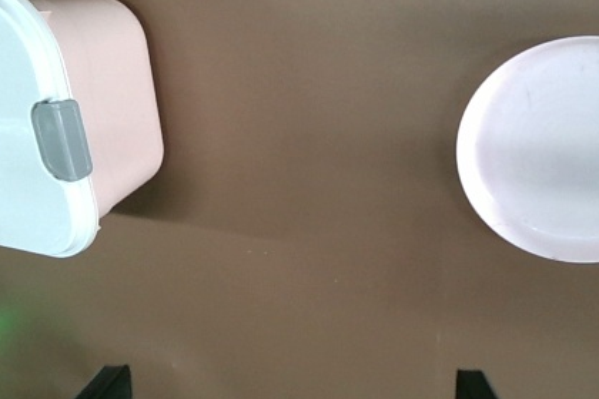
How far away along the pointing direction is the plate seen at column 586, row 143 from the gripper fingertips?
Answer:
0.272 metres or so.
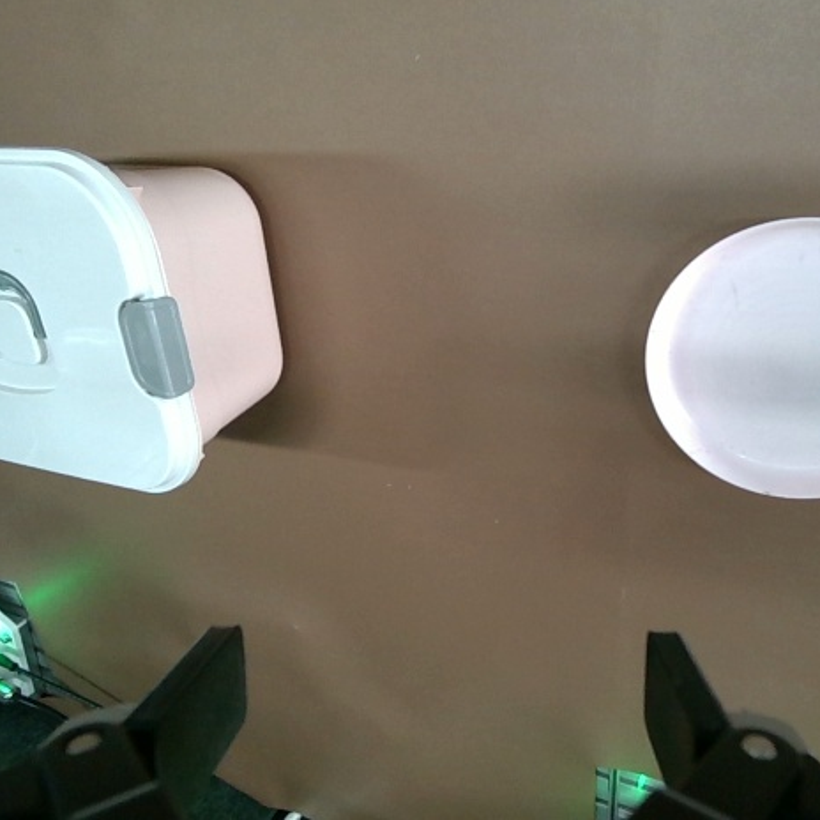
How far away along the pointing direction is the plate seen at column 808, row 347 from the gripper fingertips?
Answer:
0.271 metres or so.
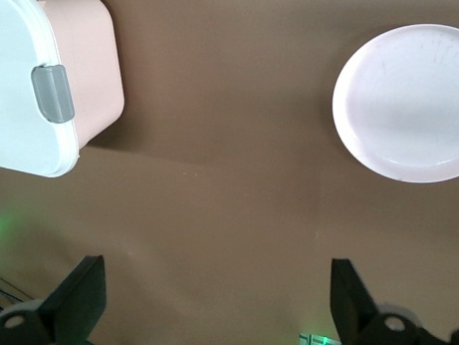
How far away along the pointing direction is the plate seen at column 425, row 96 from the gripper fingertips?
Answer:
0.270 metres or so.
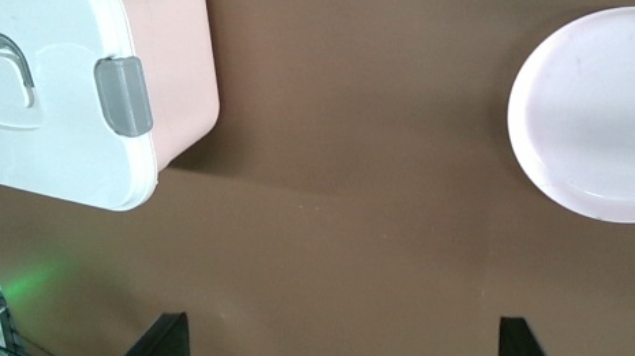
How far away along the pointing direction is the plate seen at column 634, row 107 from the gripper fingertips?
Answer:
0.270 metres or so.
